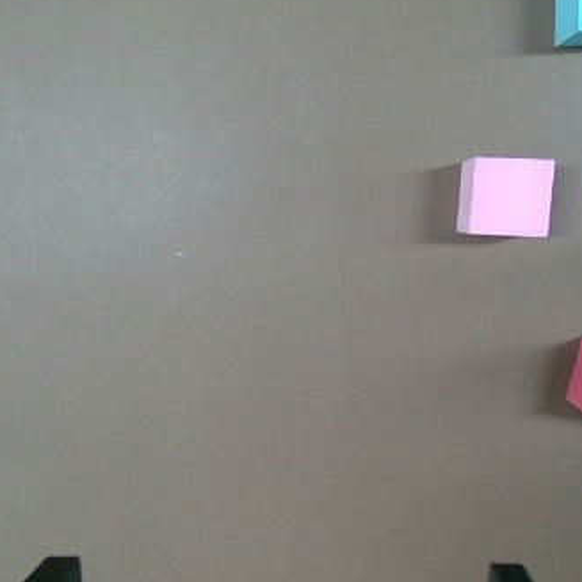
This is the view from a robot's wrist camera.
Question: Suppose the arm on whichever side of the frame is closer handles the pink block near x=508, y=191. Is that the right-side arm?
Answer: Yes

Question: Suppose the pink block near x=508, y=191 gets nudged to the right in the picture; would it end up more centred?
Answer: No

